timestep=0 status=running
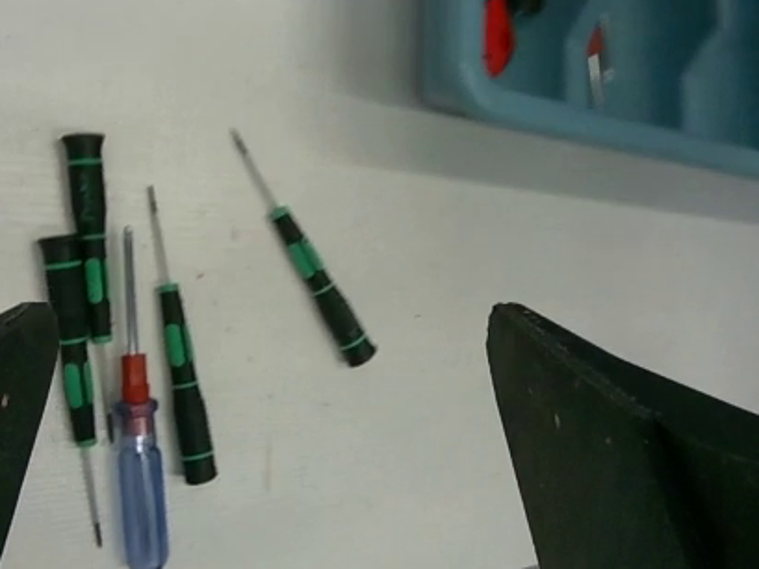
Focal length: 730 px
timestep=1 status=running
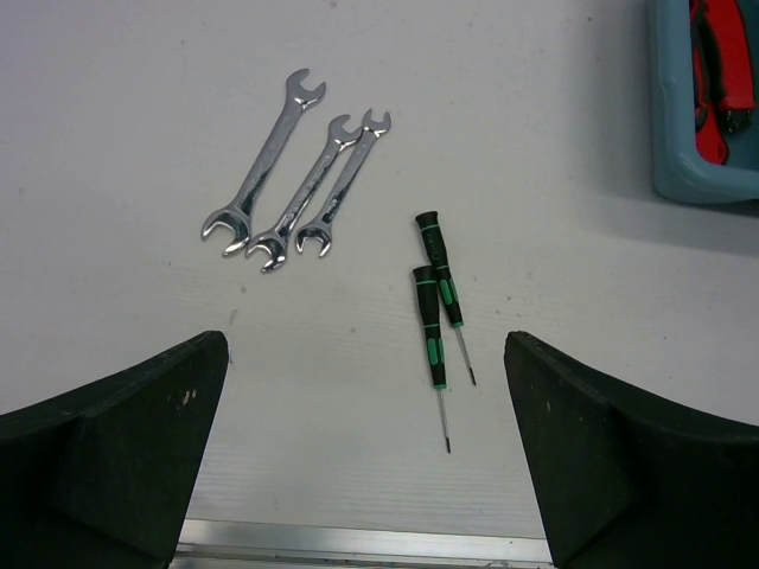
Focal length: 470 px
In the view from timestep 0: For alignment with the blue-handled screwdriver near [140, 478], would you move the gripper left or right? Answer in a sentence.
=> Relative to my fingers, the blue-handled screwdriver near [140, 478] is on my left.
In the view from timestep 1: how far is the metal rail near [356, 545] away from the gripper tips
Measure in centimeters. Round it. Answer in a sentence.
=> The metal rail near [356, 545] lies roughly 25 centimeters from the fingertips.
